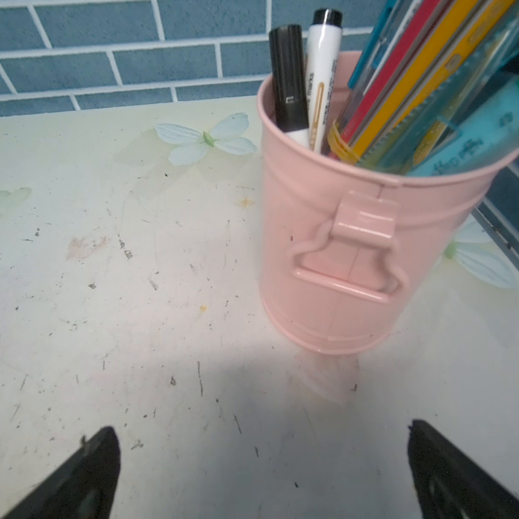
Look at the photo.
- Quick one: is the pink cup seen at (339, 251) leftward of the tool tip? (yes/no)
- No
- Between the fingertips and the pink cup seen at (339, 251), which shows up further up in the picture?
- The pink cup seen at (339, 251)
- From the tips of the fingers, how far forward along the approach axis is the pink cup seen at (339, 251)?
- 41 millimeters
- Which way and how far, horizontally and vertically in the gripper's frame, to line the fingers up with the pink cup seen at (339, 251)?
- Right 31 millimeters, then up 43 millimeters
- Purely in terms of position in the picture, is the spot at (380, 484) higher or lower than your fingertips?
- Lower
